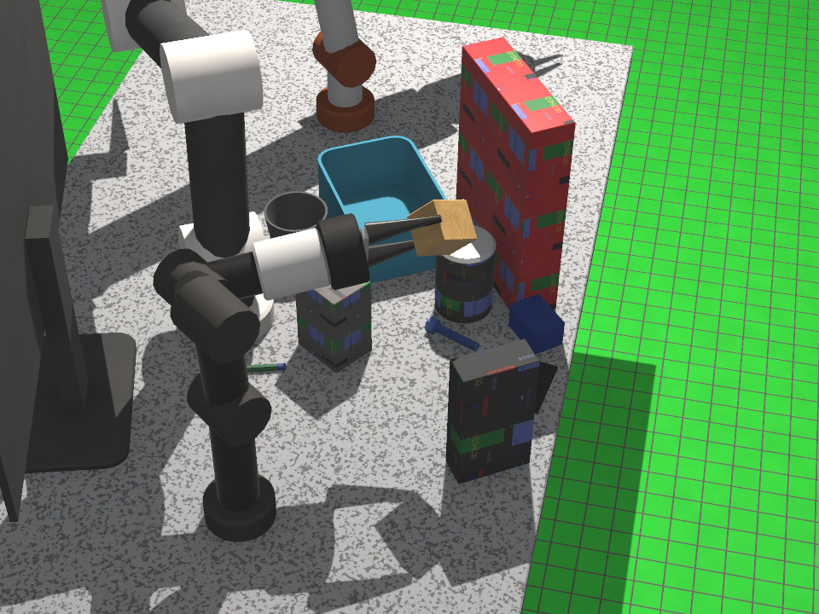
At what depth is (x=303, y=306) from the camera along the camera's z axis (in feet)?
5.855

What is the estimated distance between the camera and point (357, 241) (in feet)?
5.096

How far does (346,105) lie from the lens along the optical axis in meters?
2.155

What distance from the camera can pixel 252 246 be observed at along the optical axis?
1.566 metres

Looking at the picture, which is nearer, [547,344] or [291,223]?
[547,344]

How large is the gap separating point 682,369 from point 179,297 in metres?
1.544

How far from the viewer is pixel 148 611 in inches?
60.82

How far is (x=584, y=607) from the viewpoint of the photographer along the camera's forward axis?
93.39 inches

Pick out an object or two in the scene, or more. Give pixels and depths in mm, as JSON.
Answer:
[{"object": "can", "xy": [467, 280], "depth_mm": 1816}]

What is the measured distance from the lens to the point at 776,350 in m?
2.812

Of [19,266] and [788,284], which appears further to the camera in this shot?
[788,284]

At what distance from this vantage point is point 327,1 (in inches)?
79.72

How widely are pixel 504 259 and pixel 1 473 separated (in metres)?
0.719

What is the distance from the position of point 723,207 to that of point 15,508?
6.663ft

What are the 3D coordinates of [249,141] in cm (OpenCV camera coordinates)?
(-23.4, -24.3, 215.2)

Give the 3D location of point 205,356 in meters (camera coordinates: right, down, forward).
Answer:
(-0.200, 0.049, 1.438)

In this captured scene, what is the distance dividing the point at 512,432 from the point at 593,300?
129.3 centimetres
